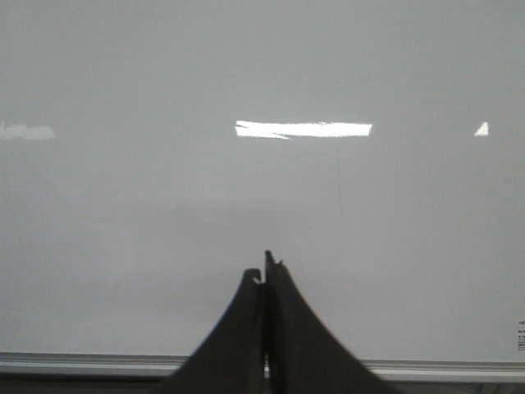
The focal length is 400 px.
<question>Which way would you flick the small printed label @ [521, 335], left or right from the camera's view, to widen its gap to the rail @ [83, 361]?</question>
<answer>Right.</answer>
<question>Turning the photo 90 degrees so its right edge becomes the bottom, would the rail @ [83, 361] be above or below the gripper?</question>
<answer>Above.</answer>
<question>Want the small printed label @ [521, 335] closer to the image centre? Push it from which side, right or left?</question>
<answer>Right.</answer>
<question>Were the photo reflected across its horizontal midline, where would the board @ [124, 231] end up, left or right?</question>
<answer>Left.</answer>
